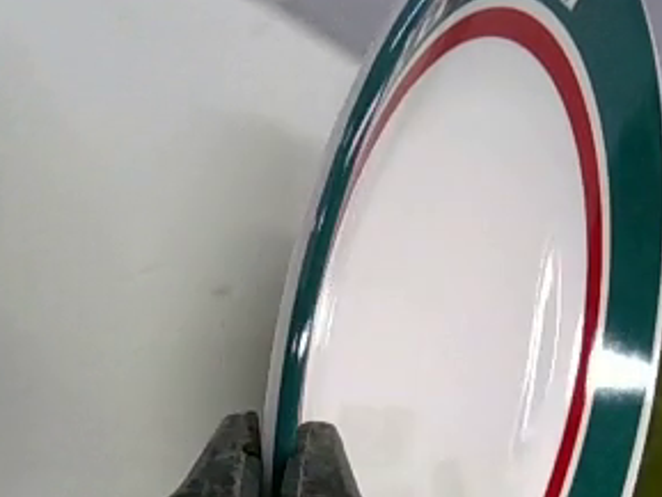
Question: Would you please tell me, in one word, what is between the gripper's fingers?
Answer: Plate

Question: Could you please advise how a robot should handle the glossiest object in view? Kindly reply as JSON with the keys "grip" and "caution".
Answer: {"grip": "Hold it firmly but gently by the rim", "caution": "The surface is smooth and may be slippery, so move slowly and set it down softly"}

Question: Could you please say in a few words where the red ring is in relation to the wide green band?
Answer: Inside the green band

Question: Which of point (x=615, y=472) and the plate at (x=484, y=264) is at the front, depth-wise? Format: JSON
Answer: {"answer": "plate at (x=484, y=264)"}

